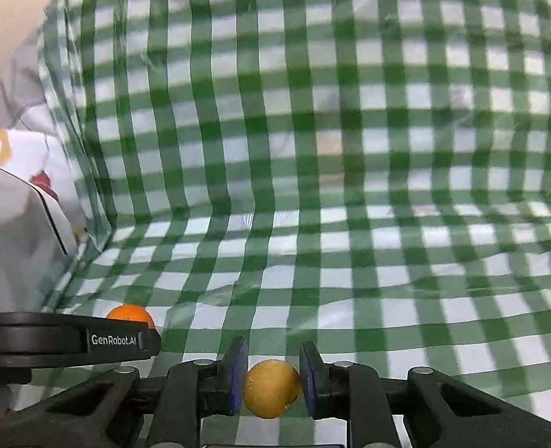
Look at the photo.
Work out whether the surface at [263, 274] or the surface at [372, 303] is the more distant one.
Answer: The surface at [263, 274]
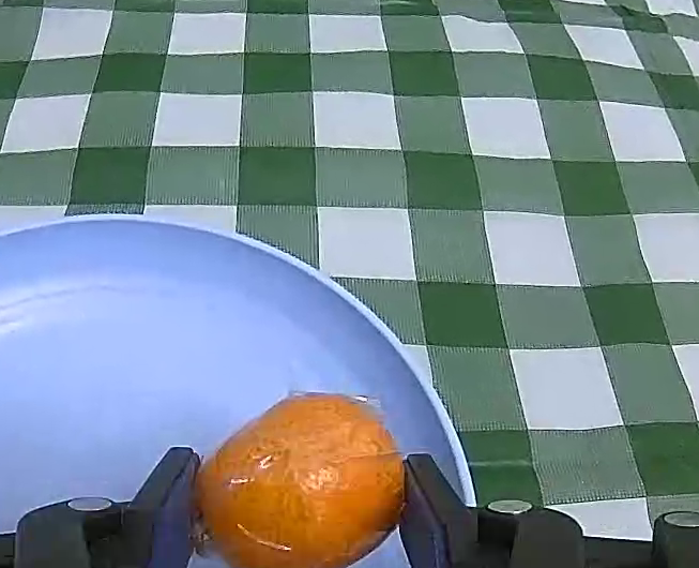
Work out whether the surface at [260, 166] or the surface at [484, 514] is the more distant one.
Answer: The surface at [260, 166]
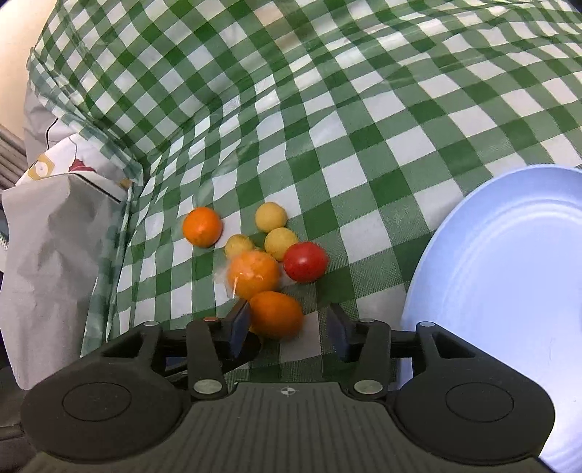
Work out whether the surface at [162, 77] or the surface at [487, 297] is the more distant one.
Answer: The surface at [162, 77]
